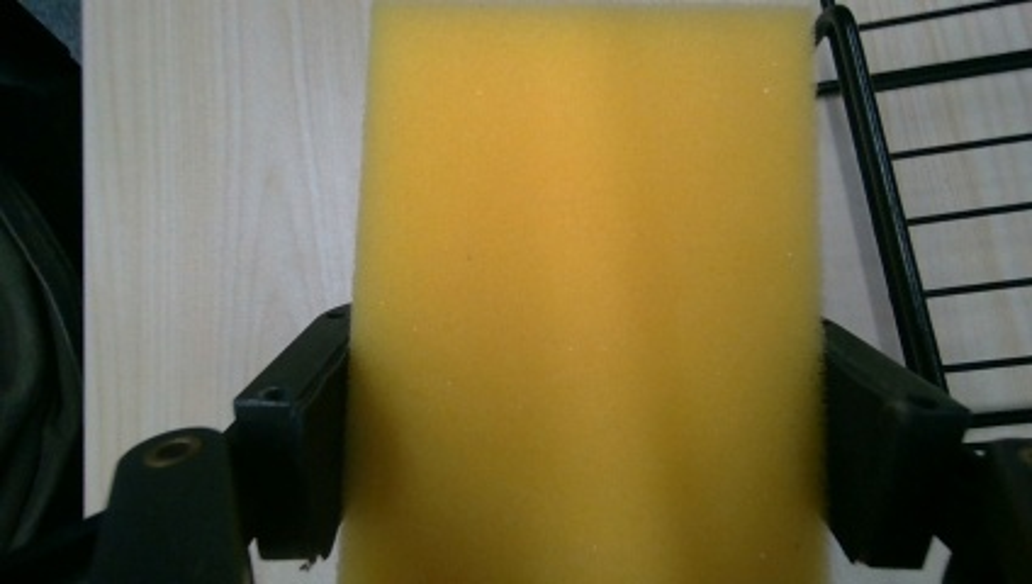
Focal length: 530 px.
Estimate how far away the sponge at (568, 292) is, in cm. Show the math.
Actual size ≈ 6.1 cm
Endpoints: (356, 292), (819, 292)
Apparent size = 819 - 356 = 463 px
Depth = focal length × actual size / apparent size = 530 × 6.1 / 463 = 7.0 cm
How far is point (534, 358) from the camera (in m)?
0.065
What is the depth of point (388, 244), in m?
0.068
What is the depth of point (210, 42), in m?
0.192
